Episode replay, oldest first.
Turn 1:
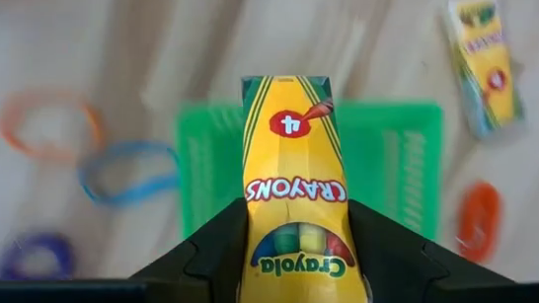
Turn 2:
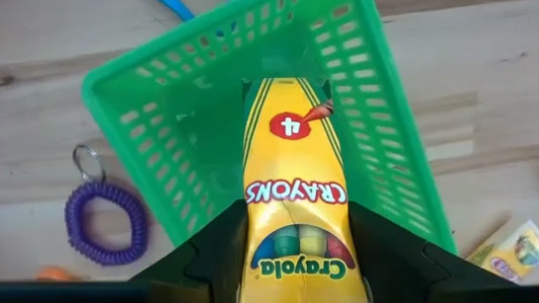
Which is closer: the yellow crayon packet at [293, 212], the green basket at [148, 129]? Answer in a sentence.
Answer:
The yellow crayon packet is closer.
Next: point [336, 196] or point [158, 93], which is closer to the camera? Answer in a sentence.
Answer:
Point [336, 196] is closest.
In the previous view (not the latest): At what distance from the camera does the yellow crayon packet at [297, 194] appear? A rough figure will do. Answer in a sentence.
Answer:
That's 0.10 m.
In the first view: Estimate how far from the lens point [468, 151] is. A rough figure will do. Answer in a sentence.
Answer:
It's 0.25 m away.
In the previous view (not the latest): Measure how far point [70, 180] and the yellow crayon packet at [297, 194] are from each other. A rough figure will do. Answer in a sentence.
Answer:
It comes to 0.21 m.
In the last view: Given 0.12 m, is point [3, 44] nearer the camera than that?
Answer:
No
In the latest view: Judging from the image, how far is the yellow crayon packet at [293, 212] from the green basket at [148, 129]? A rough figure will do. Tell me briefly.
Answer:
Around 0.09 m.
